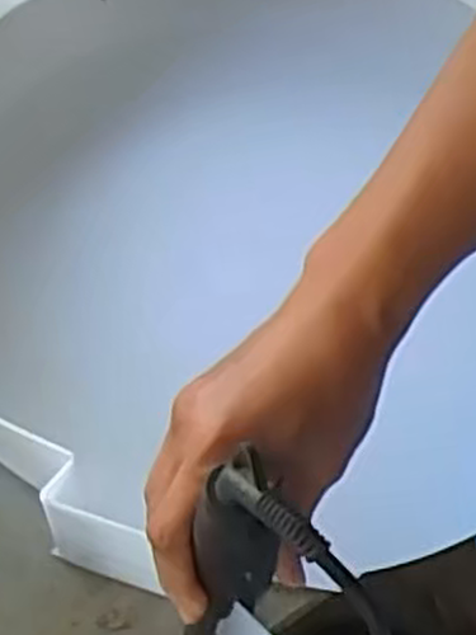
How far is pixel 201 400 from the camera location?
1.386 feet

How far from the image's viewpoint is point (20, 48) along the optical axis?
845mm

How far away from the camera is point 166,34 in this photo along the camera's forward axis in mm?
892

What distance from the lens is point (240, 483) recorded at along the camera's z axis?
328mm

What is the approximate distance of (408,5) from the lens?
90.5 cm

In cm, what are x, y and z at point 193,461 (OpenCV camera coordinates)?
(-1.9, 6.1, 40.5)

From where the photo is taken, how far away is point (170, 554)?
41.1 cm

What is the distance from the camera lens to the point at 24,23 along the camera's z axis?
2.737 feet

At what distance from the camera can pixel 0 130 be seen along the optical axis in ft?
2.87

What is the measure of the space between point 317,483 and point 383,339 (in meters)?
0.07

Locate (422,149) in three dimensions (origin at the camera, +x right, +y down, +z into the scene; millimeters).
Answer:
(76, -70, 407)

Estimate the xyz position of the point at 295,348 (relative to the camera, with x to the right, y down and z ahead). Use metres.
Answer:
(0.024, 0.014, 0.416)

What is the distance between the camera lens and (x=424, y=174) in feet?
1.34

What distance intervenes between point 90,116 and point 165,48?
94mm

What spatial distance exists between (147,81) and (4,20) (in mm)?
149
